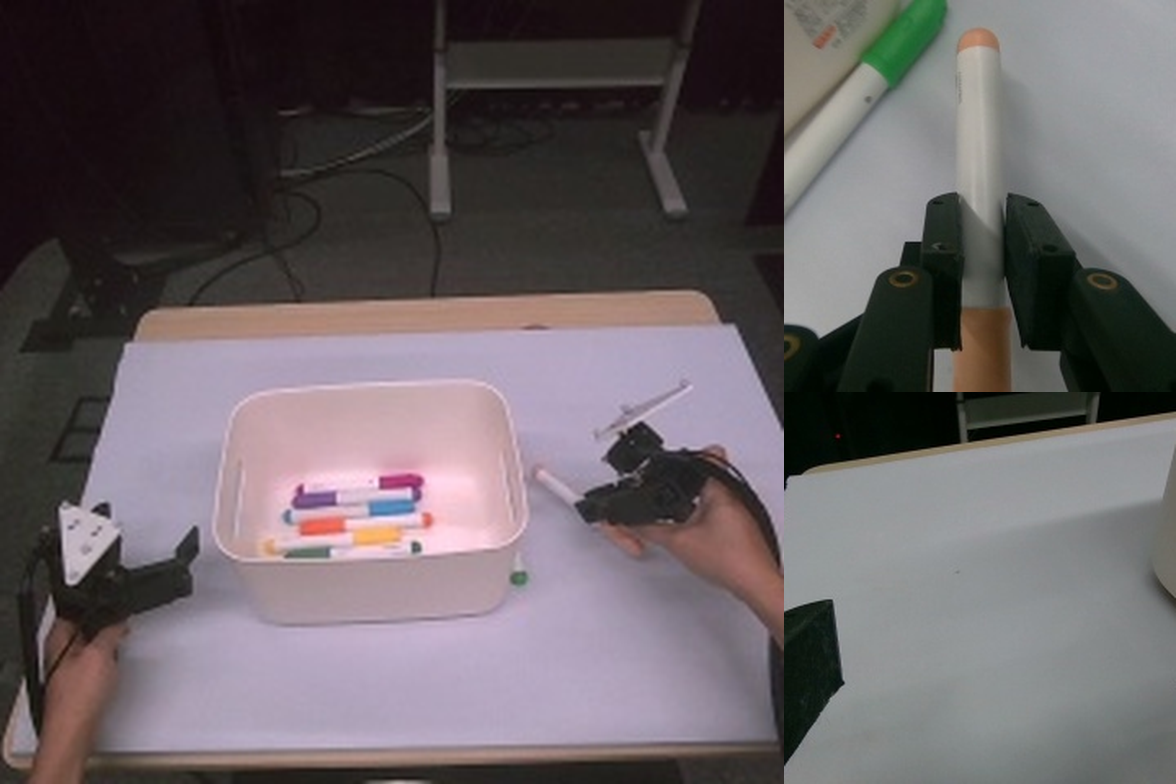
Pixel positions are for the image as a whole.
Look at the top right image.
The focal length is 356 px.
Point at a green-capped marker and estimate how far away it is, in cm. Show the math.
Location: (838, 123)
Edges: (822, 109), (851, 133)
Apparent size = √((851 − 822)² + (133 − 109)²) = 38 px
Real size ≈ 1.5 cm
Distance from the camera = focal length × real size ÷ apparent size = 356 × 1.5 ÷ 38 = 14.1 cm
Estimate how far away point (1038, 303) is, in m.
0.073
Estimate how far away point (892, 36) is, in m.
0.148
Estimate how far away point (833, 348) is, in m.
0.063
